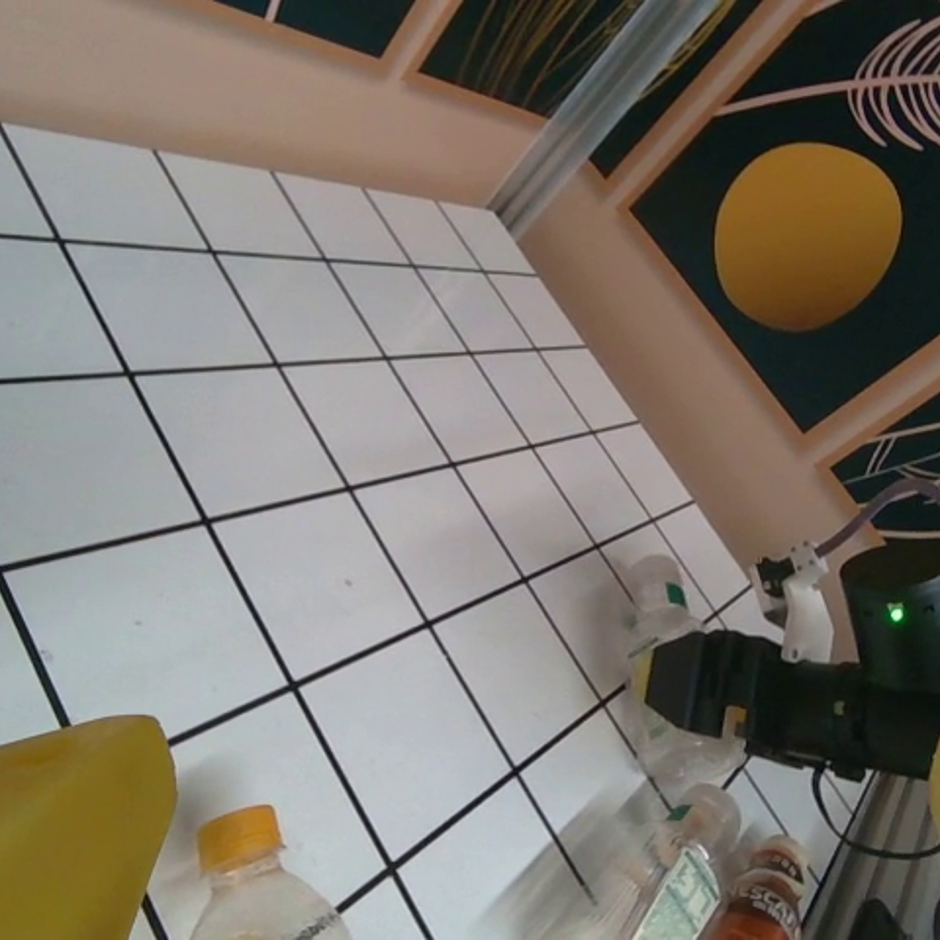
Q1. A box must be placed so both the orange-capped bottle located at (764, 909) and the orange cap located at (237, 837) are to its right in the image. Which one should it sit just beside, the orange-capped bottle located at (764, 909) or the orange cap located at (237, 837)?
A1. the orange cap

Q2. If a flash went off at the camera, which object would its light reach last, the orange cap located at (237, 837) or the orange-capped bottle located at (764, 909)?
A2. the orange-capped bottle

Q3. If a cover slid in from the right edge of the image, would the orange cap located at (237, 837) be hidden before or after the orange-capped bottle located at (764, 909)?
A3. after

Q4. If an editor dragged the two together until they overlapped, respecting occlusion by depth, which of the orange cap located at (237, 837) or the orange-capped bottle located at (764, 909) would get covered?
A4. the orange-capped bottle

